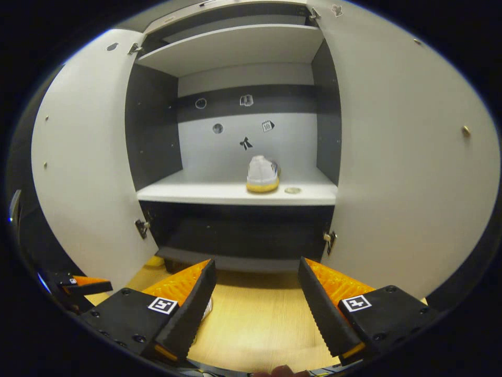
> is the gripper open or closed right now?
it's open
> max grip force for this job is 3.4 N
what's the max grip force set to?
3.4 N
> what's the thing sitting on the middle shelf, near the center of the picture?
a white shoe with a yellowish sole
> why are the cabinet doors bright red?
they're not red, they're white
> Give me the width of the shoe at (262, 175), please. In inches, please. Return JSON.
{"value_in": 2.2}
